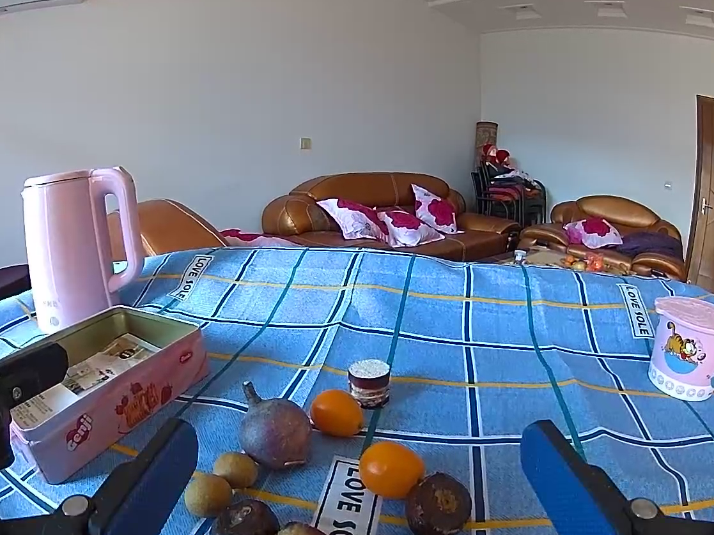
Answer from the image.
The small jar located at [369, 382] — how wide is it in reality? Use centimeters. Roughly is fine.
Approximately 3 cm.
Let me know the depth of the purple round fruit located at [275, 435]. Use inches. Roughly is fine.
Depth: 9 in.
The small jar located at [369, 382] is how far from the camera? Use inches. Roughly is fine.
The camera is 12 in from the small jar located at [369, 382].
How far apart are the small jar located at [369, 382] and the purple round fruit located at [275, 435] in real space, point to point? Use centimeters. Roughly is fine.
Roughly 10 cm in a straight line.
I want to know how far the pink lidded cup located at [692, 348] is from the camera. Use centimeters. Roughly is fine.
27 cm or so.
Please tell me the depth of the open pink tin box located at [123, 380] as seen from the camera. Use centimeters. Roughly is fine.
The camera is 26 cm from the open pink tin box located at [123, 380].
